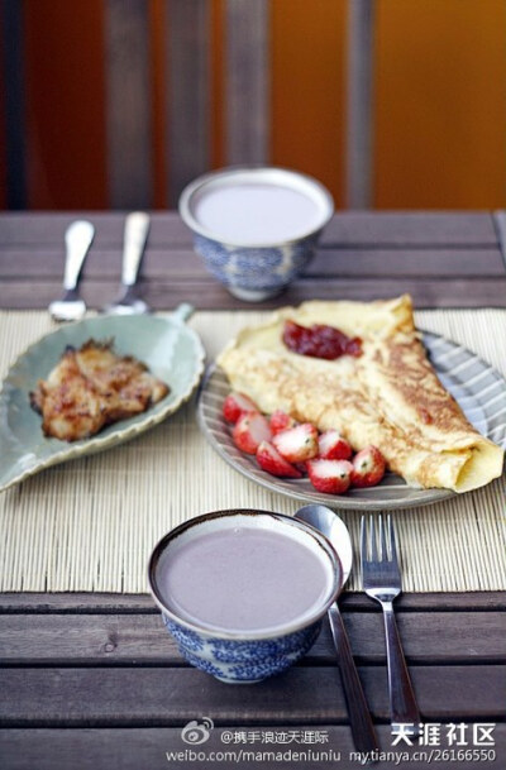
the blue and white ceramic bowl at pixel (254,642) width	9.8cm.
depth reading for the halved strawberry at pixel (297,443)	104.1cm.
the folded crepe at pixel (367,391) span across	10.9cm.
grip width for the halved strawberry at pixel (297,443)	2.8cm.
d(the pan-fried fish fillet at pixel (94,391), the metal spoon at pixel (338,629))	27.0cm.
